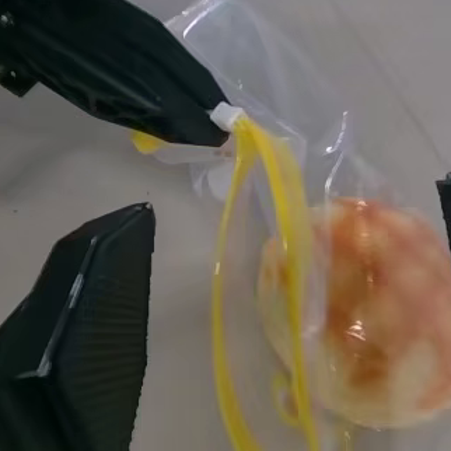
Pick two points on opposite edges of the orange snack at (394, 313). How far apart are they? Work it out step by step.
Real size ≈ 8.5 cm
Endpoints: (392, 426), (397, 211)
Size in the image = √((397 − 392)² + (426 − 211)²) = 215 px
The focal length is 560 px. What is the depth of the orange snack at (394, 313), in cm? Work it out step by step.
Depth = focal length × real size / size in the image = 560 × 8.5 / 215 = 22.1 cm
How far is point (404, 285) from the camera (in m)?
0.216
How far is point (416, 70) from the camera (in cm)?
35.0
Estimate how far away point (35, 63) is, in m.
0.170
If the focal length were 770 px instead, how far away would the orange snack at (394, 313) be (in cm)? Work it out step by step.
Depth = focal length × real size / size in the image = 770 × 8.5 / 215 = 30.4 cm
